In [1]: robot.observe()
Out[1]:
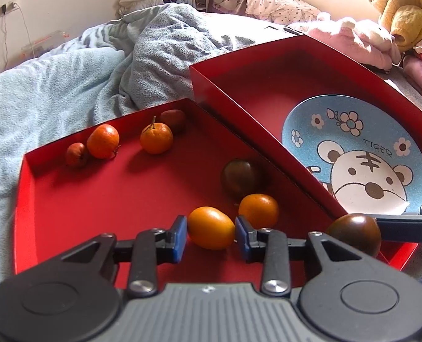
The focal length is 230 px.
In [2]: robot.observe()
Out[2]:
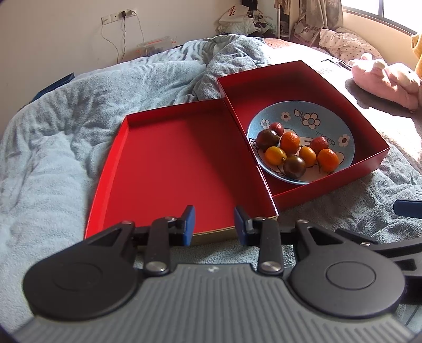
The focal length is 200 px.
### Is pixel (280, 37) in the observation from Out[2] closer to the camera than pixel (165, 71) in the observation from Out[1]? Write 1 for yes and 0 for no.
0

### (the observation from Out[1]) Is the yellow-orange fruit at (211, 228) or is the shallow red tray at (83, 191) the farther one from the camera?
the shallow red tray

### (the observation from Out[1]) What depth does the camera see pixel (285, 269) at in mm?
around 70 mm

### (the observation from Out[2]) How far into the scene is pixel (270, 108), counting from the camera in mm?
around 384 mm

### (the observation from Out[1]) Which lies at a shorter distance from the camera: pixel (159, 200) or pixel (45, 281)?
pixel (45, 281)

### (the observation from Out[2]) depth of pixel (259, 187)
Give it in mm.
around 264 mm

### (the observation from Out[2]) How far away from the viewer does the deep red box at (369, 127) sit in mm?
around 270 mm

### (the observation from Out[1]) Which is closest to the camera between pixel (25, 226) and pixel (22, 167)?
pixel (25, 226)

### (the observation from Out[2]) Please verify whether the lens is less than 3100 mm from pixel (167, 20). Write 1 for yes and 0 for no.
1

